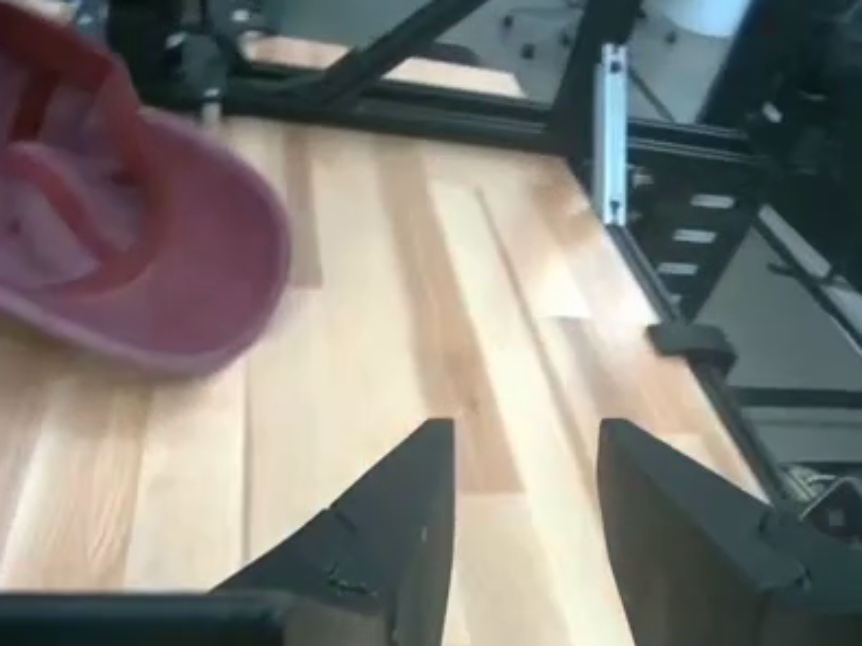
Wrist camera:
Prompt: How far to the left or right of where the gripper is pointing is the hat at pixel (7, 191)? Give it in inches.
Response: Should be 10.6 inches to the left.

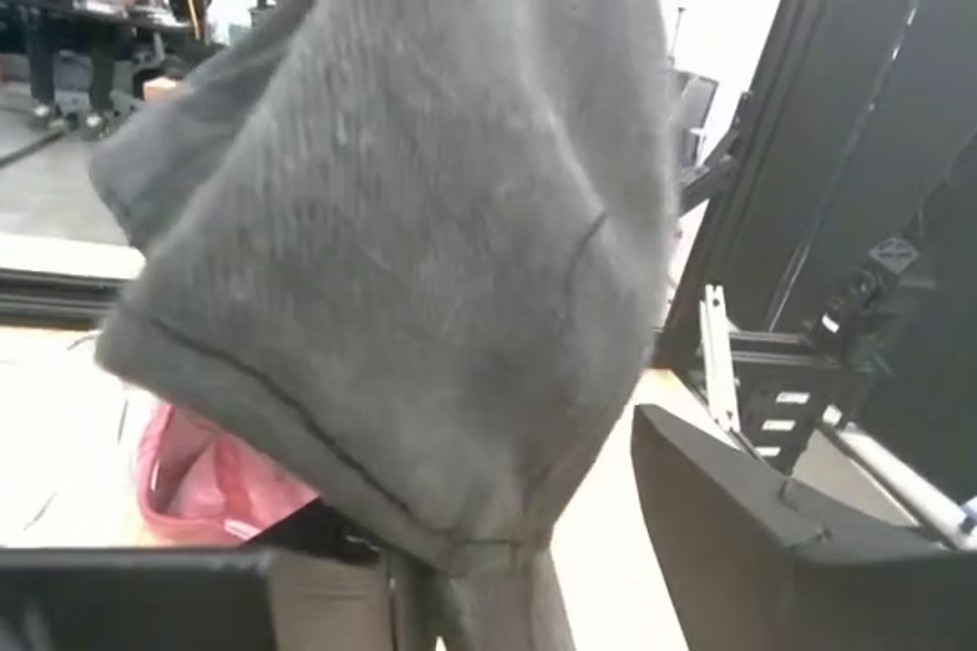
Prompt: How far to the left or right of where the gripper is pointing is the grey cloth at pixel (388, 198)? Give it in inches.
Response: Should be 0.9 inches to the left.

